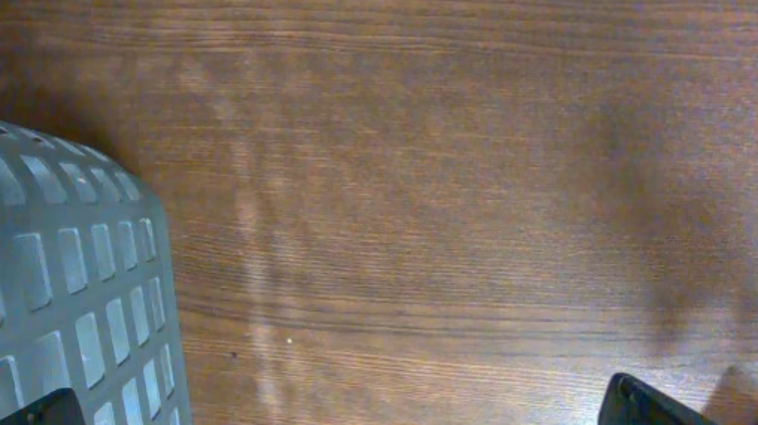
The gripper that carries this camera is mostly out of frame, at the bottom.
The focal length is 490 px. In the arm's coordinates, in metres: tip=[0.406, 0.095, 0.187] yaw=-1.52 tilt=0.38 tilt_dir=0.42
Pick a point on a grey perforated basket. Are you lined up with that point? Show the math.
Grey perforated basket: pixel (12, 279)
Spot straight below the gripper: (377, 265)
Error right in the picture ≈ -0.104 m
Error up in the picture ≈ 0.016 m, after correcting for the viewing angle (in raw pixels, the point is below the landing spot)
Picture right, in the arm's axes = (cos(yaw), sin(yaw)) = (cos(-1.52), sin(-1.52)) = (0.051, -0.999)
Picture up, in the arm's axes = (-sin(yaw), cos(yaw)) = (0.999, 0.051)
Move = error right × picture right + error up × picture up = -0.104 × (0.051, -0.999) + 0.016 × (0.999, 0.051) = (0.011, 0.105) m
Goal = tip + move = (0.406, 0.095) + (0.011, 0.105) = (0.417, 0.200) m
Length of the move = √(0.011² + 0.105²) = 0.106 m
Lined up (within 0.02 m)? 0.106 ≥ 0.02, so no
